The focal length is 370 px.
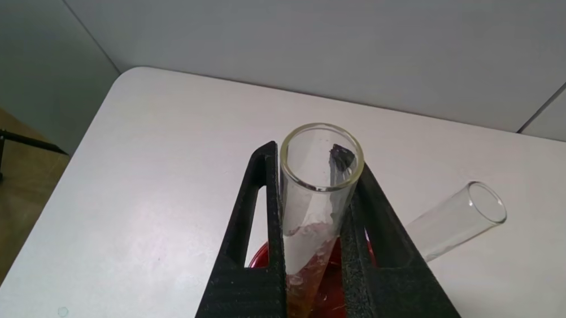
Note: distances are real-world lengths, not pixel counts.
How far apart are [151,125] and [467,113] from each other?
29.4 centimetres

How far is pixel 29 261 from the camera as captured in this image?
31.1cm

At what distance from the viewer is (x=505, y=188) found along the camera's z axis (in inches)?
11.76

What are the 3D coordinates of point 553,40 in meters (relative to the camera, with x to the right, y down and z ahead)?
(0.167, -0.073, 0.230)

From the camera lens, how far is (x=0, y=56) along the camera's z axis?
1.623ft

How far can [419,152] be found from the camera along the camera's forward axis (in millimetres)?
320

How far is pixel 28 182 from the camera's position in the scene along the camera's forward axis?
1.293 m

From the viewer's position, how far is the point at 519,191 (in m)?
0.296

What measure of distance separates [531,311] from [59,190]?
1.328 feet

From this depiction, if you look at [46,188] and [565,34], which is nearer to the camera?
[565,34]

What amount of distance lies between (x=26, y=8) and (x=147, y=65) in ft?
0.418

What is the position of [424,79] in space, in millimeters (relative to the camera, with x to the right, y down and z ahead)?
(112, -63, 294)

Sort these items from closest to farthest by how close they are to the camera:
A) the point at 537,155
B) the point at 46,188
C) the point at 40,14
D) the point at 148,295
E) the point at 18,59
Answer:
the point at 148,295 < the point at 537,155 < the point at 40,14 < the point at 18,59 < the point at 46,188

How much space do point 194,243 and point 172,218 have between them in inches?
1.24

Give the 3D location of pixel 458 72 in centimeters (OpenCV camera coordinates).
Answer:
(13.1, -6.5, 27.6)

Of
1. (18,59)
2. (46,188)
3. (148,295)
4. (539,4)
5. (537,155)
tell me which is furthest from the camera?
(46,188)

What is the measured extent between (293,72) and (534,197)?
8.82 inches

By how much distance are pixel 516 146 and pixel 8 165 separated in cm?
160.7

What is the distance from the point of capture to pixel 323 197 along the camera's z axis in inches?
3.92

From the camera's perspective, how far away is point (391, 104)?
33.6 centimetres

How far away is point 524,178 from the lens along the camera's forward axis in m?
0.300

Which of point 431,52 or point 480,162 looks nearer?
point 431,52

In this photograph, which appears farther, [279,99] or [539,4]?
[279,99]
